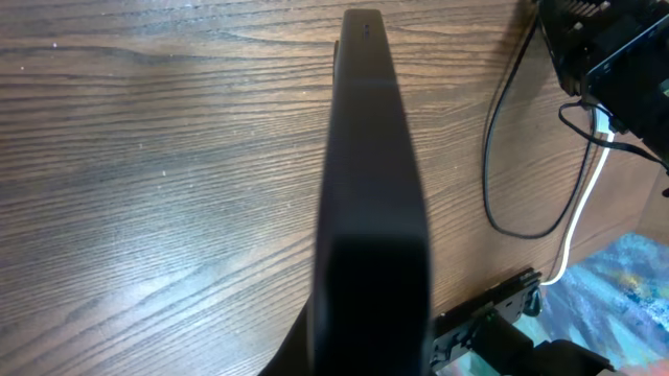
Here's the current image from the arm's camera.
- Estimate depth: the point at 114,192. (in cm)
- 21.5 centimetres
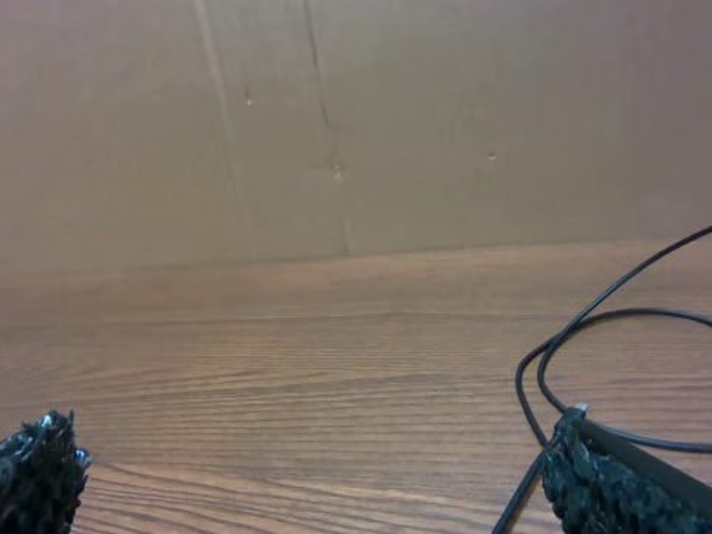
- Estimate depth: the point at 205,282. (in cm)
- 65.8 centimetres
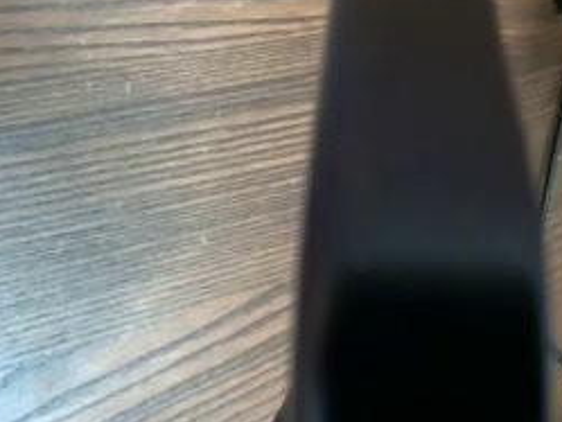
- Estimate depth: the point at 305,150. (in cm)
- 29.6 centimetres
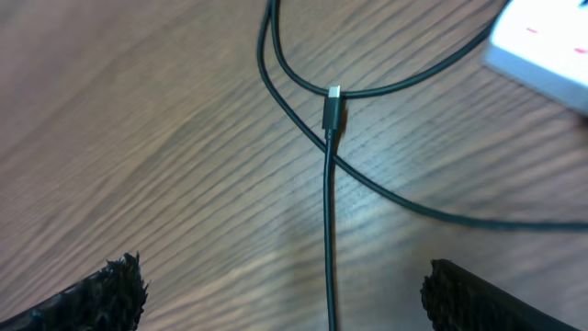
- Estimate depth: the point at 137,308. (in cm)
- 9.1 centimetres
